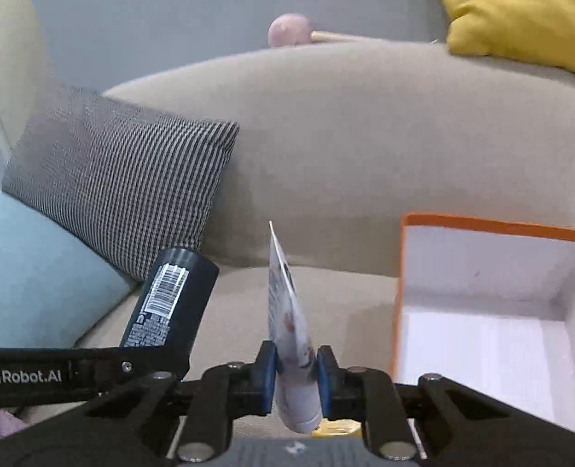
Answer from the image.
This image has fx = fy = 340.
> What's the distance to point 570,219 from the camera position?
333 millimetres
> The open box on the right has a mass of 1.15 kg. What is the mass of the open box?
1.15 kg
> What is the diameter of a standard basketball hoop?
About 46 cm (18 inches)
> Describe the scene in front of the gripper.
A black gripper is in front of a pale sofa with several cushions on it. There is an open box on the right, and a black cylindrical item with a barcode label on the left. A pale, pointed object is near the gripper's fingers.
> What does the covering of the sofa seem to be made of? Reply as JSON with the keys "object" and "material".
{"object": "sofa covering", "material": "fabric"}
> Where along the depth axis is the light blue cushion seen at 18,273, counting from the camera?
392 millimetres
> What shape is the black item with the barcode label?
It is roughly cylindrical.
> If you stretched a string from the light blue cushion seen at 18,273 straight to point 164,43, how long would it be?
534 millimetres
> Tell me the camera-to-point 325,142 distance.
432 millimetres
